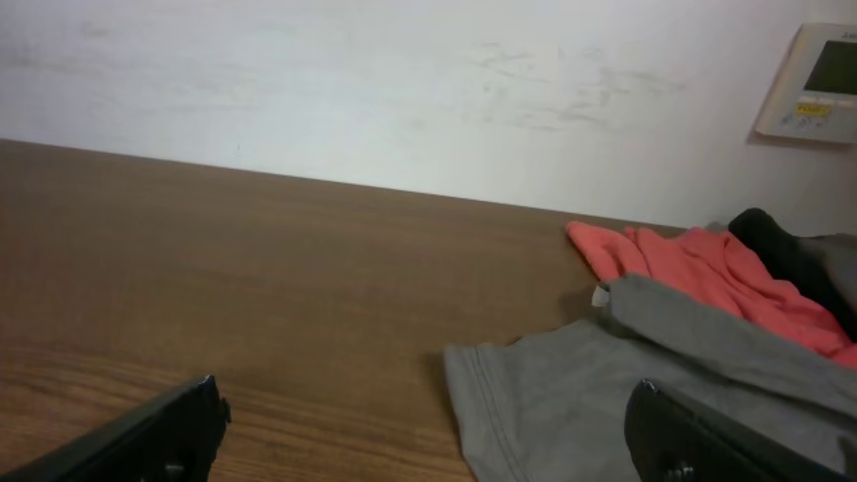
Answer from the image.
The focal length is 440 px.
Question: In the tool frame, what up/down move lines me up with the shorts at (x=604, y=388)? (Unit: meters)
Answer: Move 0.172 meters down.

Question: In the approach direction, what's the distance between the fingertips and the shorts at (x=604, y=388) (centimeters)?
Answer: 18.5 centimeters in the pointing direction.

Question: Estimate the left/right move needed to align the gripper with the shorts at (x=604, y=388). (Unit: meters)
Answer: Around 0.138 meters to the right.

